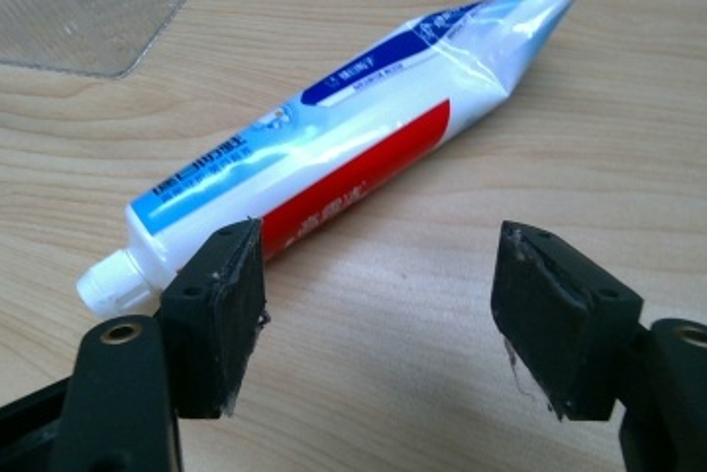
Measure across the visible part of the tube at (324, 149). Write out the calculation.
Physical size: about 4.0 cm
Edges: (292, 99), (357, 199)
Size in the image = sqrt((357 - 292)^2 + (199 - 99)^2) = 119 px
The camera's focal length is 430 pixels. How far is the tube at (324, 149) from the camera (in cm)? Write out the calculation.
Distance = focal length * physical size / size in the image = 430 * 4.0 / 119 = 14.5 cm
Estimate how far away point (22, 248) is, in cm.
16.4
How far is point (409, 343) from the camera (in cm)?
13.5
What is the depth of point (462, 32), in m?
0.158
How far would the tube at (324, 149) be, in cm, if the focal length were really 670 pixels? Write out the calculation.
Distance = focal length * physical size / size in the image = 670 * 4.0 / 119 = 22.5 cm
